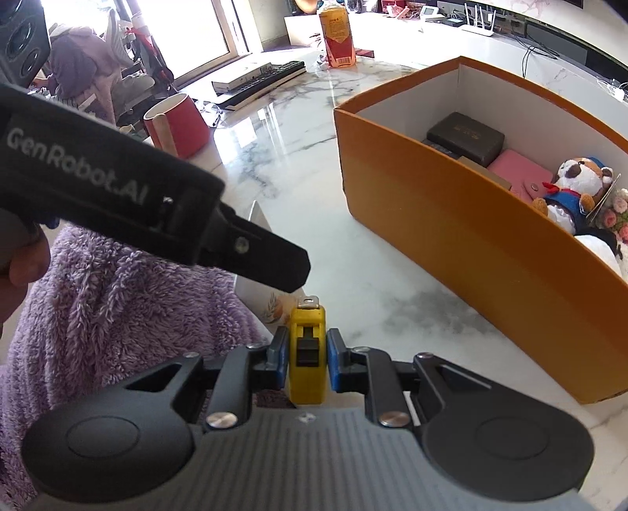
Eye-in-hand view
**The spot at (136, 341) or the spot at (209, 321): which one is nearer the camera?
(A) the spot at (136, 341) (B) the spot at (209, 321)**
(A) the spot at (136, 341)

**The spot at (192, 229) or the spot at (296, 99): which one is nearer the camera?
(A) the spot at (296, 99) (B) the spot at (192, 229)**
(B) the spot at (192, 229)

**The spot at (412, 82) or the spot at (493, 46): which one is nearer the camera?
(A) the spot at (493, 46) (B) the spot at (412, 82)**
(B) the spot at (412, 82)

**From the camera's point of view, is the spot at (146, 44) more than 20 in away?
(A) Yes (B) No**
(A) Yes

**Give an estimate of the distance between the spot at (296, 99) and the spot at (493, 46).
(A) 36.3 in (B) 56.0 in**
(B) 56.0 in

